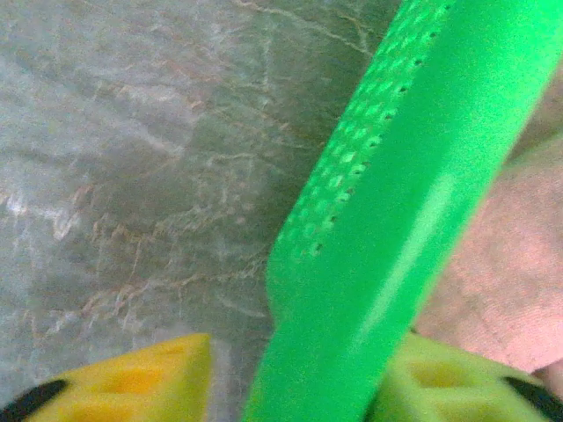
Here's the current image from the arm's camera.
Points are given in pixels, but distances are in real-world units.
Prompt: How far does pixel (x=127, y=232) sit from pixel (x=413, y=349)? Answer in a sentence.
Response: The actual distance between pixel (x=413, y=349) and pixel (x=127, y=232) is close to 95 mm.

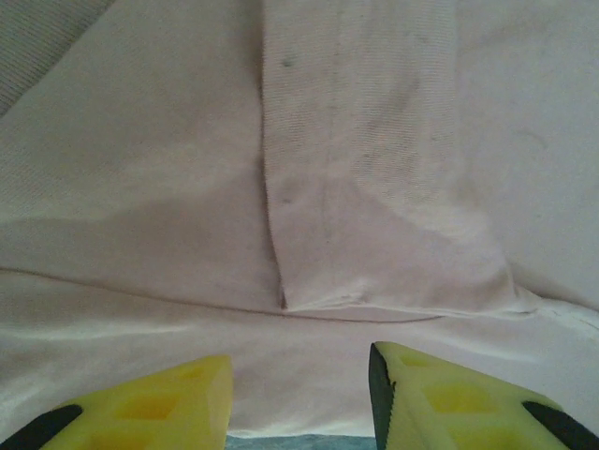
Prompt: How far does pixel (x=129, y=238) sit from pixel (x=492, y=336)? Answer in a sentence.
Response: The actual distance between pixel (x=492, y=336) and pixel (x=129, y=238) is close to 204 mm.

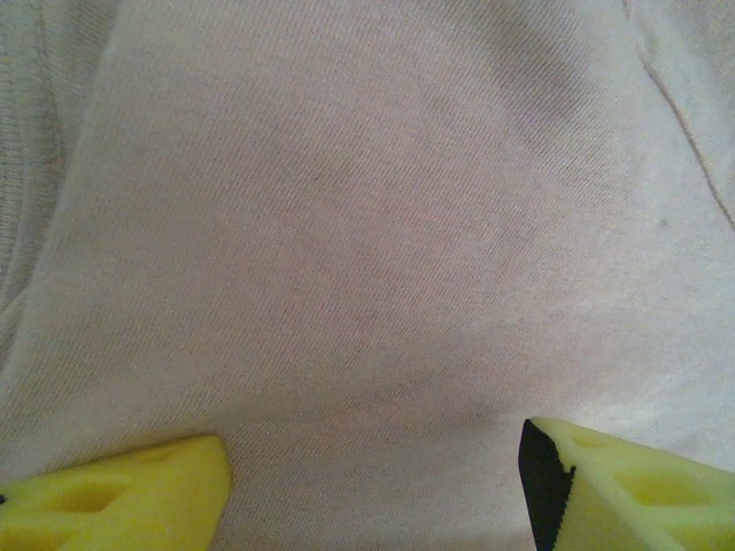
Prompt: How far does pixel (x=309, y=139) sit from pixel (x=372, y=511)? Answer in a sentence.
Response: The actual distance between pixel (x=372, y=511) and pixel (x=309, y=139) is close to 89 mm.

